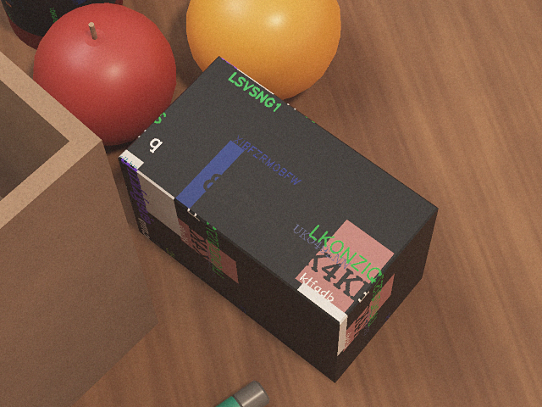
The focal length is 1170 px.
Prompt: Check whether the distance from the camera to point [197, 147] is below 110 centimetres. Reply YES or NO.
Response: YES

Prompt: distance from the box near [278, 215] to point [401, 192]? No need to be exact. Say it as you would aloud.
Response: five centimetres

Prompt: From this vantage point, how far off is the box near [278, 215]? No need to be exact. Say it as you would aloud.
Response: forty-eight centimetres

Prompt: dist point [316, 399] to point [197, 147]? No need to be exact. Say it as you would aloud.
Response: thirteen centimetres

